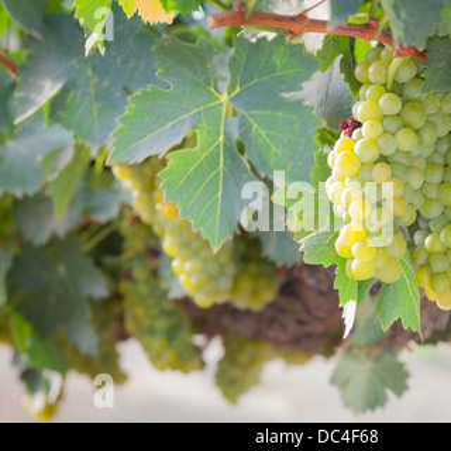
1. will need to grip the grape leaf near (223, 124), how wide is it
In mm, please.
roughly 131 mm
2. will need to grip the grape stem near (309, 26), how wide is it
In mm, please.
roughly 10 mm
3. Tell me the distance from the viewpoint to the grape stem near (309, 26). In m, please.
It's roughly 0.582 m from the lens.
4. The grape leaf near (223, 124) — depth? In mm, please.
The camera is 665 mm from the grape leaf near (223, 124).
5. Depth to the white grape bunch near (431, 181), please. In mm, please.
Somewhere near 636 mm.
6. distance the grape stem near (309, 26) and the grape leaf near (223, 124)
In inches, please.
Roughly 4.5 in.
